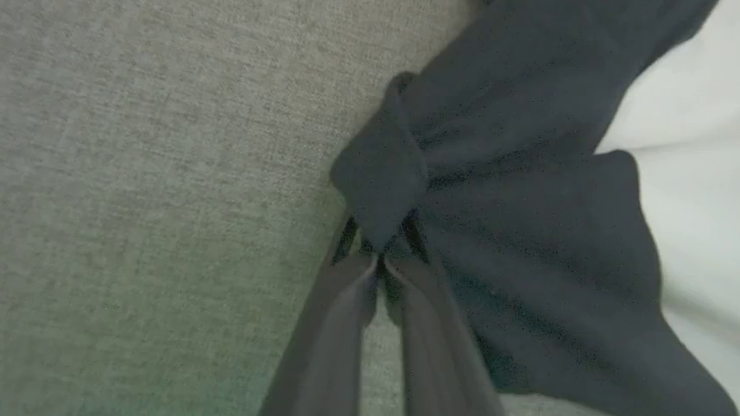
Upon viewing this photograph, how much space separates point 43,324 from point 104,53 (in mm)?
72

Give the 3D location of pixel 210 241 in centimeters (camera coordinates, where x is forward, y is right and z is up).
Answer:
(11.4, -4.3, -0.9)

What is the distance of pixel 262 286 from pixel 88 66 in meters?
0.077

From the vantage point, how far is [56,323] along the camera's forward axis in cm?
10.2

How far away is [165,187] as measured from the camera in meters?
0.113

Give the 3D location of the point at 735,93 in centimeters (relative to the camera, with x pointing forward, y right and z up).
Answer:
(19.0, 16.9, 5.3)

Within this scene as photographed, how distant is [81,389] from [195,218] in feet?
0.157

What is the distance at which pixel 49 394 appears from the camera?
0.101 m

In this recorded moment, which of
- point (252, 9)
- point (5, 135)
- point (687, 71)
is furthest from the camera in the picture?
point (687, 71)

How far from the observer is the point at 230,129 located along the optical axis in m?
0.119

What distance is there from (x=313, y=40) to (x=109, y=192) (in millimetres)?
73

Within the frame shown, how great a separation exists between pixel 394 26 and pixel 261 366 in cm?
11.3

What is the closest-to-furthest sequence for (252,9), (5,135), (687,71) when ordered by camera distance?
(5,135), (252,9), (687,71)

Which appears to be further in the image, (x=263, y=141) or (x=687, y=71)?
(x=687, y=71)

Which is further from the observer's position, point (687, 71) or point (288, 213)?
point (687, 71)

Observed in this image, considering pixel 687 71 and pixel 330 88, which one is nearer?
pixel 330 88

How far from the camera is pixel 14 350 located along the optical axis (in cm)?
9.9

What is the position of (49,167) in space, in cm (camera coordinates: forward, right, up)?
(10.5, -8.2, 1.0)

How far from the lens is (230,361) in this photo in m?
0.113

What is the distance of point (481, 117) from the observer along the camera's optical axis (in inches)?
5.11

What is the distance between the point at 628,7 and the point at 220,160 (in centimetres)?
16.2

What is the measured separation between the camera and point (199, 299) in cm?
11.2

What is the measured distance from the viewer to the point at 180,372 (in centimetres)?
10.9
